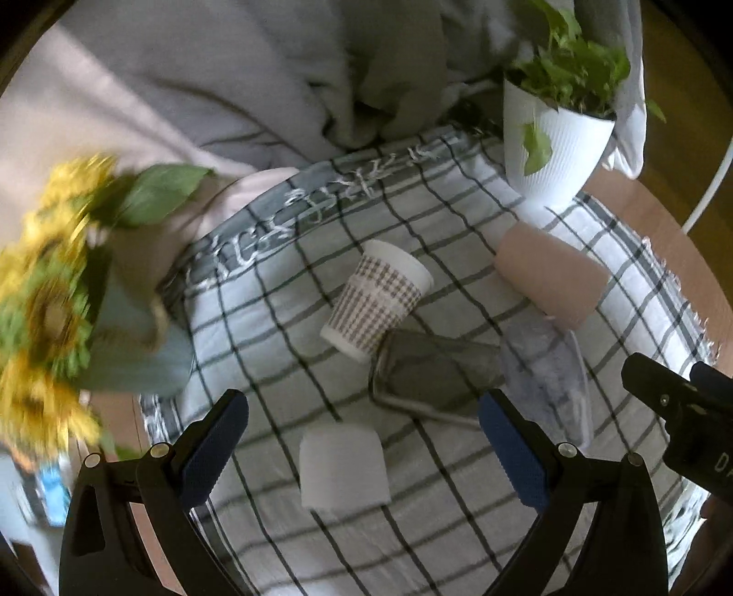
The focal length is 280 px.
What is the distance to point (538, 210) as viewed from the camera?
30.3 centimetres

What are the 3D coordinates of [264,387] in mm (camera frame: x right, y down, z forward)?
(-103, 80, 275)

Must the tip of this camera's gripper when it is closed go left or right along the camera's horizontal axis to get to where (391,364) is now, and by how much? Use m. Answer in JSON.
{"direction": "right", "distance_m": 0.022}

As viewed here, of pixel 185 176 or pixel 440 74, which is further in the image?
pixel 440 74

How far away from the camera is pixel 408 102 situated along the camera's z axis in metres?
0.266

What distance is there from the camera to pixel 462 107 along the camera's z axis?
13.00 inches

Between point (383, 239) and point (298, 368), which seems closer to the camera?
point (298, 368)

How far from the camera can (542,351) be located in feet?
0.651

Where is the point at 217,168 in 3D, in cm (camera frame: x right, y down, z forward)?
(-19.1, -18.7, 29.8)

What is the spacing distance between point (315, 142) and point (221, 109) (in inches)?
5.05

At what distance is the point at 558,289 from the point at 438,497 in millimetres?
209

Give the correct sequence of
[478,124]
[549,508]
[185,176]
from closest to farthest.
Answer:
[549,508], [185,176], [478,124]

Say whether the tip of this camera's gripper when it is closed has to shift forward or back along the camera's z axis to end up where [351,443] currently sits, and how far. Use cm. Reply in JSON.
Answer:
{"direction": "forward", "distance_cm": 5.5}

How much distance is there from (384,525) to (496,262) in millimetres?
271

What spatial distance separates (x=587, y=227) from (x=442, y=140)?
243 millimetres

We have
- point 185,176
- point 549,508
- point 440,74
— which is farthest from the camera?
point 440,74

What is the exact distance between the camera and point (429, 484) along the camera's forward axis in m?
0.207

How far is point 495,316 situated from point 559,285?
0.075 metres

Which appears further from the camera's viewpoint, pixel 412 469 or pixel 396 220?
pixel 396 220

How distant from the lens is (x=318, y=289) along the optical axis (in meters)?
0.311

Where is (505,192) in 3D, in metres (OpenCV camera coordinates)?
(0.194, -0.161, 0.324)

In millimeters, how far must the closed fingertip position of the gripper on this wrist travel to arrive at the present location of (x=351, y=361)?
140

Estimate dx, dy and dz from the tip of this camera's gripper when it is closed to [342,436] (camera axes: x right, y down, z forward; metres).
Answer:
(-0.015, 0.055, 0.057)

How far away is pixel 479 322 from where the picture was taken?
0.261 meters

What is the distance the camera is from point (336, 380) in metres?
0.264

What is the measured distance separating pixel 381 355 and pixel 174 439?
0.927ft

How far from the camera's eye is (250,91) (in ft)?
0.629
